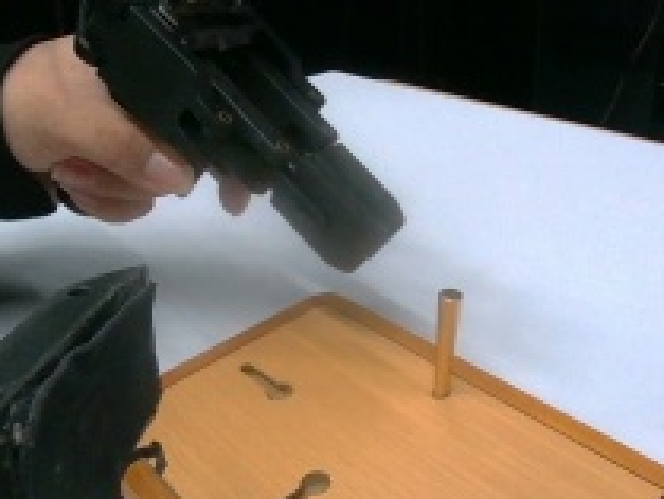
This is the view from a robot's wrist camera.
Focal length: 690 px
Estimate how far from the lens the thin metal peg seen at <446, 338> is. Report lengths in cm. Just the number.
24.1
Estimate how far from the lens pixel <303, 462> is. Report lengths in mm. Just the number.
219
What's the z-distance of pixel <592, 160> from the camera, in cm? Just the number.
47.7
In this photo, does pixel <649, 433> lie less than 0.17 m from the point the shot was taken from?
No.
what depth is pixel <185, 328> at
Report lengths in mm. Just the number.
334
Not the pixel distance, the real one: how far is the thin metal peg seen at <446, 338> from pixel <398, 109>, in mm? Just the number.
407
